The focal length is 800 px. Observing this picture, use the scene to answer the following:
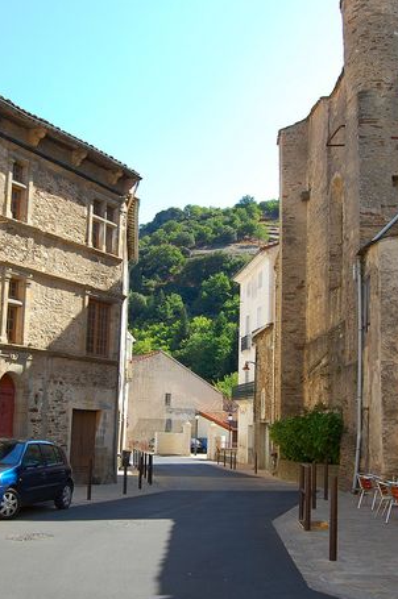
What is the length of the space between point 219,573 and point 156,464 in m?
37.1

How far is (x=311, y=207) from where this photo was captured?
32.0 m

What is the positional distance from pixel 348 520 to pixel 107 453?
12.6 meters

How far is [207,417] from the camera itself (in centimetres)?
6067

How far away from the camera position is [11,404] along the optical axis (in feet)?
73.4

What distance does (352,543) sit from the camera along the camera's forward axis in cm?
1128

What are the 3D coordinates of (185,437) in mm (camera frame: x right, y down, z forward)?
(-1111, 11091, 63369)

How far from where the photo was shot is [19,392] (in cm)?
2258

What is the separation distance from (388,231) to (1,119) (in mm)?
11345

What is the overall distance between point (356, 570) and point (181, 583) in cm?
227

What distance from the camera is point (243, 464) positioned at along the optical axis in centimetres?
4703

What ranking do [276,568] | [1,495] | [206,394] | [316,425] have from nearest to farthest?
1. [276,568]
2. [1,495]
3. [316,425]
4. [206,394]

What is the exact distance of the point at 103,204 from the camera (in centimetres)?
2669

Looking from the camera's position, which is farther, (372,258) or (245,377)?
(245,377)

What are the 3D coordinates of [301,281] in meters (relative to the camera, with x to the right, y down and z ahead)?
(4.15, -0.74, 32.43)

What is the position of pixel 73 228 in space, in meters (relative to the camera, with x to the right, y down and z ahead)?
(-3.97, -2.24, 25.13)

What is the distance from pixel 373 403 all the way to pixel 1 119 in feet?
42.5

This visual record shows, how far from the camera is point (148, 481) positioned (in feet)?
85.4

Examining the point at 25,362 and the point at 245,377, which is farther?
the point at 245,377

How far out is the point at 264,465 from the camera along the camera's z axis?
4067cm

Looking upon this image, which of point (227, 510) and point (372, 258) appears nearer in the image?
point (227, 510)

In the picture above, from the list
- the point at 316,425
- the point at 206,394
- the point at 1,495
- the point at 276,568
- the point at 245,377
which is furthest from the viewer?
the point at 206,394

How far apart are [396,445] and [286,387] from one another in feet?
40.4
